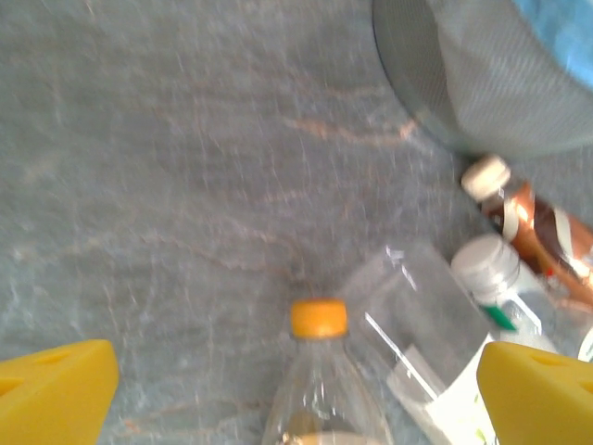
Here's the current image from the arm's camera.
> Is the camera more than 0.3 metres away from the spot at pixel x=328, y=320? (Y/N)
N.
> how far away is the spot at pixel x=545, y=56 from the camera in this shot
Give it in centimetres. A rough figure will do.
Roughly 18 centimetres from the viewpoint.
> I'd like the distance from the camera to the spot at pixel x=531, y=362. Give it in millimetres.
I'd estimate 76 millimetres.
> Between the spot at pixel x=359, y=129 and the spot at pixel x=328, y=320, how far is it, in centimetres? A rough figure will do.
Around 14 centimetres, point to point.
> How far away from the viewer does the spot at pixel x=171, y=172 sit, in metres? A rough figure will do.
About 0.21 metres.
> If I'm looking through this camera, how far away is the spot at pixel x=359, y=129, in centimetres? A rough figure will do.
26 centimetres.
